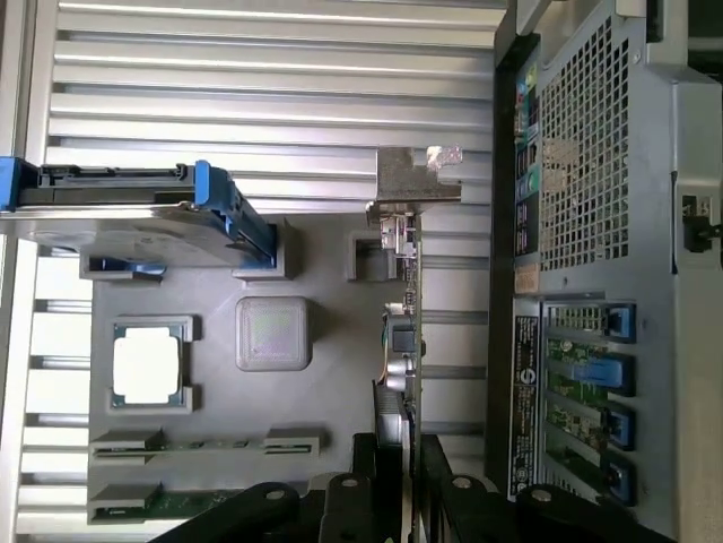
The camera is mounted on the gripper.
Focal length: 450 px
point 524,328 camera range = 30.1 cm
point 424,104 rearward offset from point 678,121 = 17.8 cm
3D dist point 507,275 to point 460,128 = 11.6 cm
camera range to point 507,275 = 30.4 cm
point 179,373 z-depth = 29.4 cm
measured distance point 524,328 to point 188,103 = 29.0 cm
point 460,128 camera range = 33.0 cm
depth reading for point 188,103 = 32.6 cm
